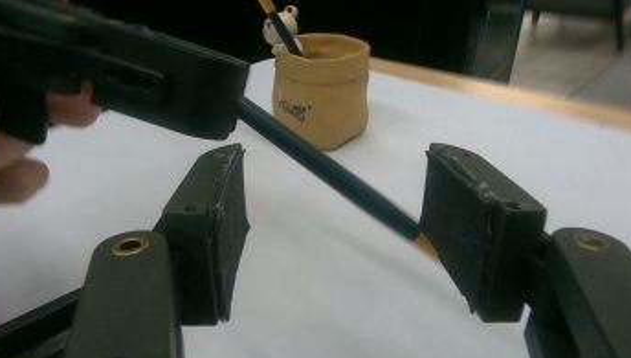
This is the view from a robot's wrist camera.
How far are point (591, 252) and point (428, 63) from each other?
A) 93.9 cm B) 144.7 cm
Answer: B)
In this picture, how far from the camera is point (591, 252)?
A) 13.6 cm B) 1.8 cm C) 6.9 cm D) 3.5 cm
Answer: C)
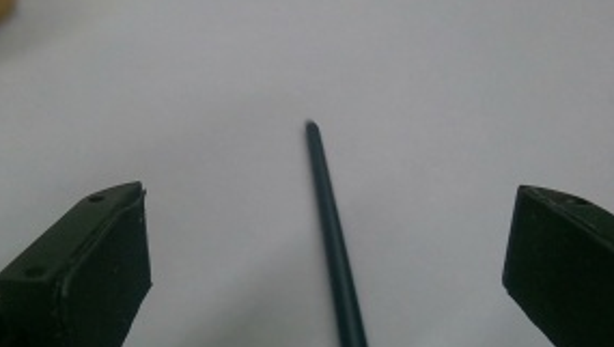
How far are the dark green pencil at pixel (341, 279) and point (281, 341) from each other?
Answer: 2.7 cm
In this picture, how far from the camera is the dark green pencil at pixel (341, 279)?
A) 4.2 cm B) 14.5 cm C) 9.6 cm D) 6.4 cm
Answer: B)
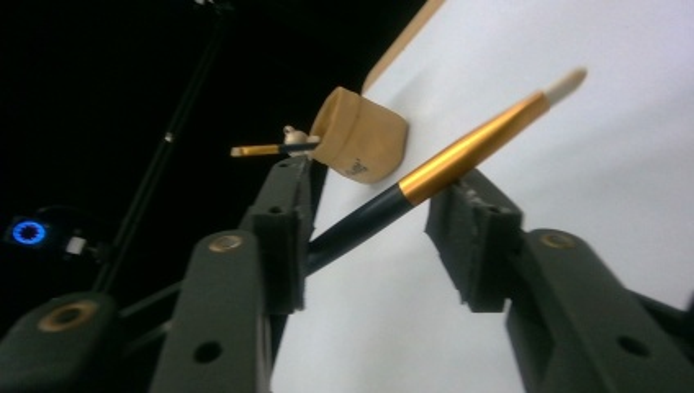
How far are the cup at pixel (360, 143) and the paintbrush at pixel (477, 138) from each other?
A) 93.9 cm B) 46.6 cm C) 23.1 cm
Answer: C)
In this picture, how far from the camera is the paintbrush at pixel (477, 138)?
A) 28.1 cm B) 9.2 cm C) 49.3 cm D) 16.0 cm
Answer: B)
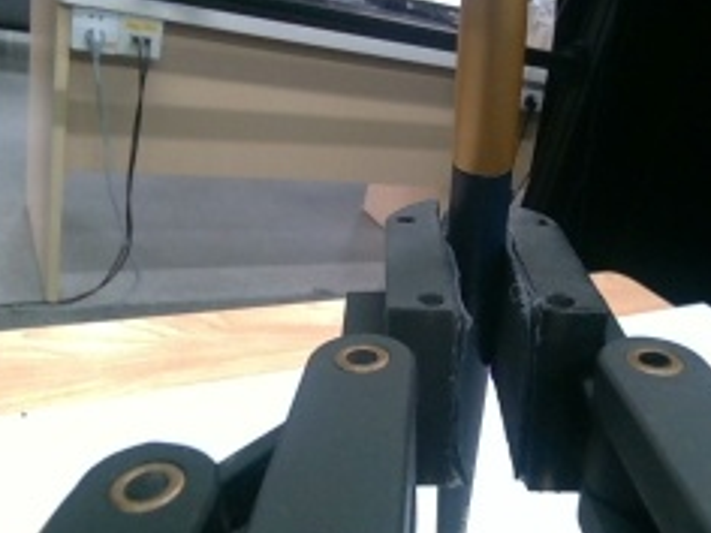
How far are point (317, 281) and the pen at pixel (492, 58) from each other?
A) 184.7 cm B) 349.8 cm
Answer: A)
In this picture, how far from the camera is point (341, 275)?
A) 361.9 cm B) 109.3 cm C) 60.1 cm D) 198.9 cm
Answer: D)
